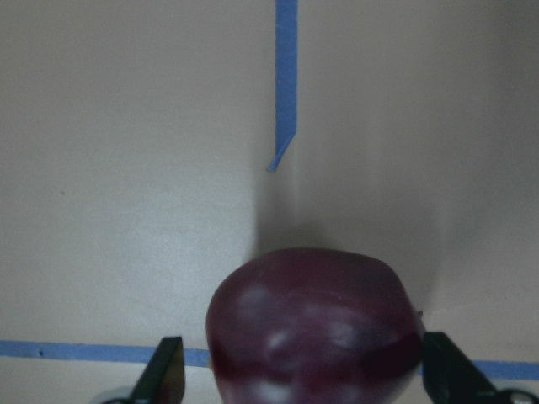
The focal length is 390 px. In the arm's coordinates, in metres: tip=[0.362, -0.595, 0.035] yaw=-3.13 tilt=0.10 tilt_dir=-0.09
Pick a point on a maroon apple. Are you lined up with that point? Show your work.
Maroon apple: pixel (312, 326)
Spot straight below the gripper: (300, 342)
Error right in the picture ≈ 0.005 m
Error up in the picture ≈ 0.015 m
Picture right, in the arm's axes = (cos(yaw), sin(yaw)) = (cos(-3.13), sin(-3.13)) = (-1.000, -0.012)
Picture up, in the arm's axes = (-sin(yaw), cos(yaw)) = (0.012, -1.000)
Move = error right × picture right + error up × picture up = 0.005 × (-1.000, -0.012) + 0.015 × (0.012, -1.000) = (-0.005, -0.015) m
Target = tip + move = (0.362, -0.595) + (-0.005, -0.015) = (0.357, -0.610) m
Length of the move = √((-0.005)² + (-0.015)²) = 0.016 m
Lined up (within 0.02 m)? 0.016 < 0.02, so yes
